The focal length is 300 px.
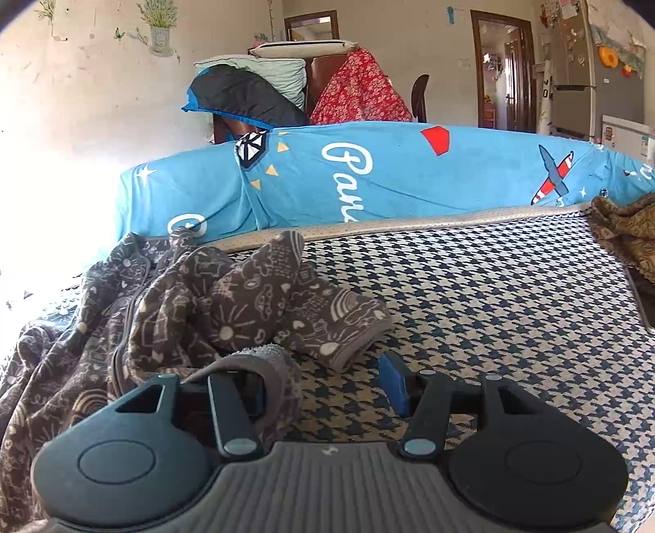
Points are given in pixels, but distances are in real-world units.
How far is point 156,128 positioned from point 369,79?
957 mm

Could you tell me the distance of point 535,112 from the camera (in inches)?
107.14

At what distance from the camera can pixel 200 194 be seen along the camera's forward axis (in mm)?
465

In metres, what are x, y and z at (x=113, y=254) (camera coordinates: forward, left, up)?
(0.396, 0.342, 0.048)

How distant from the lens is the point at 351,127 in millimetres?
475

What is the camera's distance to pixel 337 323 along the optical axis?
0.307 meters

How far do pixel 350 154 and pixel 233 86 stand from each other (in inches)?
37.17

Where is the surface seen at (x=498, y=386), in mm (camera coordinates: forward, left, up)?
(77, -50, -30)

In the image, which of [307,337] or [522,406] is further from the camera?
[307,337]

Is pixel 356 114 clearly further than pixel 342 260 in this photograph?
Yes

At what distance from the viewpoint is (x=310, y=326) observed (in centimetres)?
31.2

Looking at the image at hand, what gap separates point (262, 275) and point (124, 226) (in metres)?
0.356

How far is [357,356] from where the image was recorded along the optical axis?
26.6 cm

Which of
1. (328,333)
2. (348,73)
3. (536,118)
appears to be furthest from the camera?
(536,118)

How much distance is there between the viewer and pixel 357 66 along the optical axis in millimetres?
1012

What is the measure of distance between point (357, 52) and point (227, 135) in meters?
0.747

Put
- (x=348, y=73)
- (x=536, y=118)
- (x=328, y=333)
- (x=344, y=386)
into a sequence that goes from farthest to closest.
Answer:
(x=536, y=118)
(x=348, y=73)
(x=328, y=333)
(x=344, y=386)

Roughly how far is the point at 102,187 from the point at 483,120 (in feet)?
13.042

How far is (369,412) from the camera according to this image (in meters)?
0.229

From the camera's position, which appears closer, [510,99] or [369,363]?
[369,363]

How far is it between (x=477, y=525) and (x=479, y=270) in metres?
0.383

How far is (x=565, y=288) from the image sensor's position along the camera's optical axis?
31.7 centimetres

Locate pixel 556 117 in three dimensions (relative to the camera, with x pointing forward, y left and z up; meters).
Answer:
(1.637, -1.806, 1.322)
